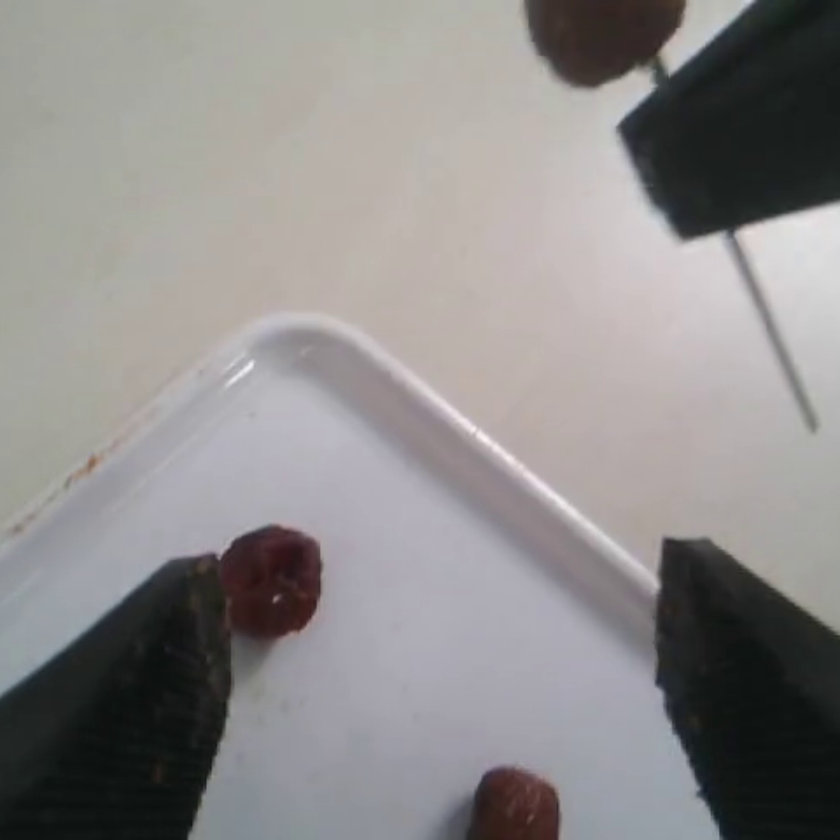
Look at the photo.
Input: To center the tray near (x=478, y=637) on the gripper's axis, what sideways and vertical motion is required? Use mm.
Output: 13 to the right / 86 down
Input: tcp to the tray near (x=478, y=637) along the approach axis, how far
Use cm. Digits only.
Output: 10.7
